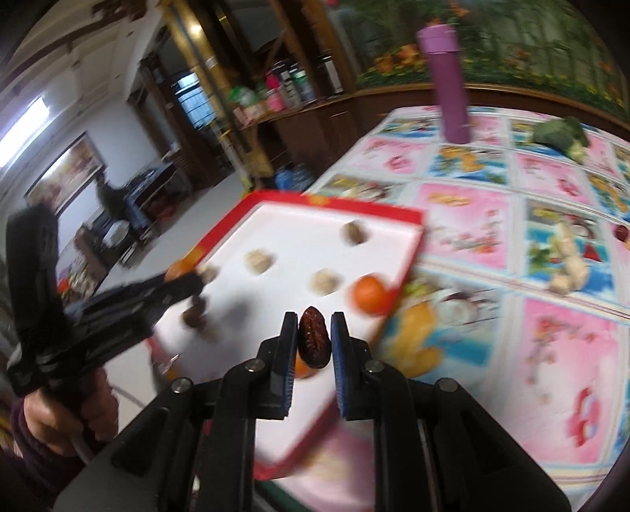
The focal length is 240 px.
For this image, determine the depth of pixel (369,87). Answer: 113.6 centimeters.
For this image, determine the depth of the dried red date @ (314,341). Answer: 11.3 centimeters.
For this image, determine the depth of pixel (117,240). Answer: 245.9 centimeters.
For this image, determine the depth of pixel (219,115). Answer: 189.3 centimeters.
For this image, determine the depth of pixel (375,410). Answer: 6.5 centimeters.
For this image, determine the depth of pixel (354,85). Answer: 117.0 centimeters.
